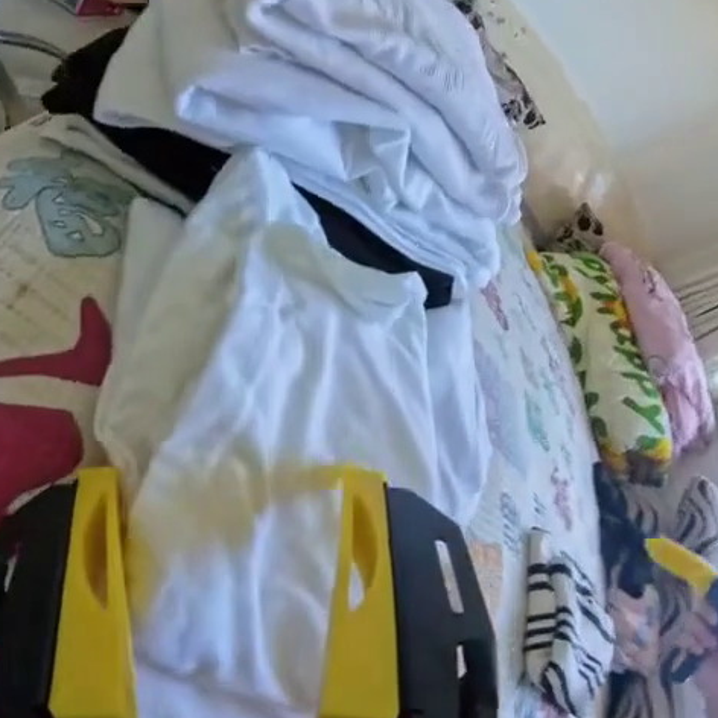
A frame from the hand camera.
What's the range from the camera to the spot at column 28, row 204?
The spot at column 28, row 204 appears at a camera distance of 16.9 centimetres.
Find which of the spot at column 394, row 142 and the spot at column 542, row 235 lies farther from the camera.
Of the two, the spot at column 394, row 142 and the spot at column 542, row 235, the farther is the spot at column 542, row 235.
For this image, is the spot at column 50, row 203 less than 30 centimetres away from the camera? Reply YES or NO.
YES
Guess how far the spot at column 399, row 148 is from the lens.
By my estimate, the spot at column 399, row 148 is 22.8 centimetres from the camera.
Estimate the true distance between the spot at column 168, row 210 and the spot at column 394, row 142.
As the crow flies, the spot at column 168, row 210 to the spot at column 394, row 142 is 12.6 centimetres.
